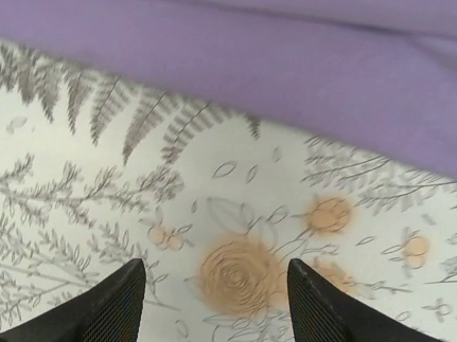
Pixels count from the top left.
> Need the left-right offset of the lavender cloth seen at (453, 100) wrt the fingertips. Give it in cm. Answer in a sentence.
To be in line with the lavender cloth seen at (453, 100), the fingertips should slide 10.5 cm right.
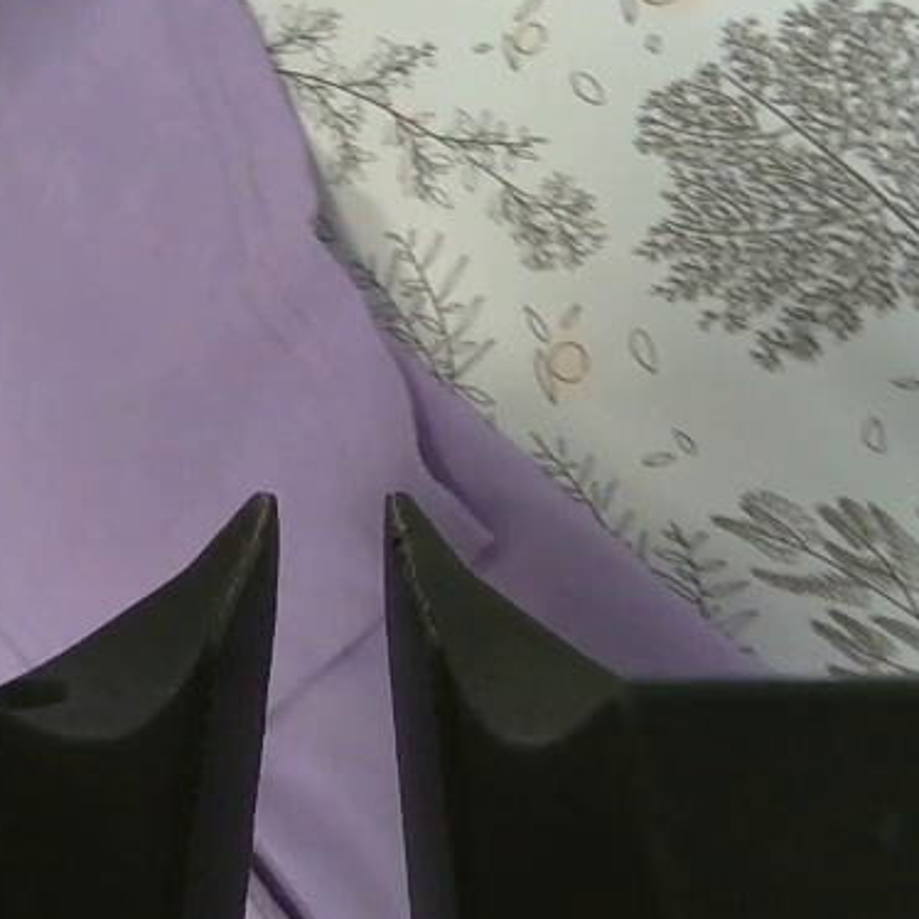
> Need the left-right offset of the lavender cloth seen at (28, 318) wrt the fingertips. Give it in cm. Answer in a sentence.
To be in line with the lavender cloth seen at (28, 318), the fingertips should slide 7.6 cm left.
